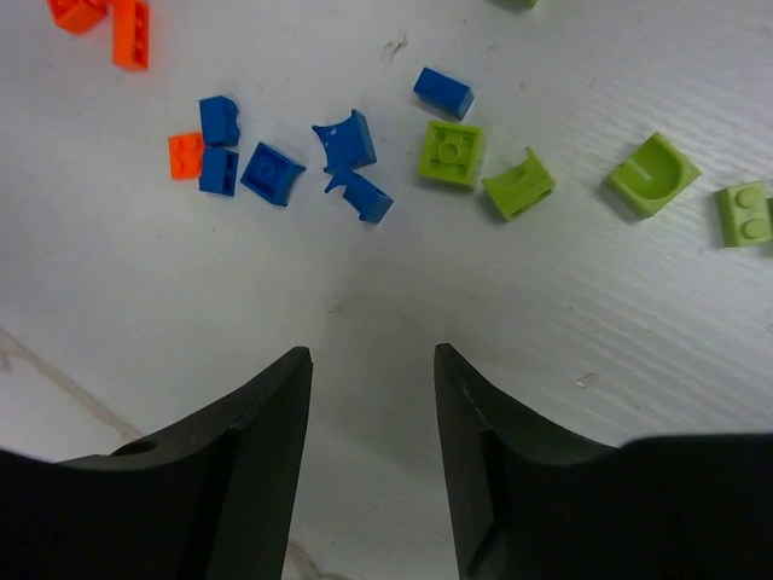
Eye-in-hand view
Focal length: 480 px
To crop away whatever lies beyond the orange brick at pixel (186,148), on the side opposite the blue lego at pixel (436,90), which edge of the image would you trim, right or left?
left

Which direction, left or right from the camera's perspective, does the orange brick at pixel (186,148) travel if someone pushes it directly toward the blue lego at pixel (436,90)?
right

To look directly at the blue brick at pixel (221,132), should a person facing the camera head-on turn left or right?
right

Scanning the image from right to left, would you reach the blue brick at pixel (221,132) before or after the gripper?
after

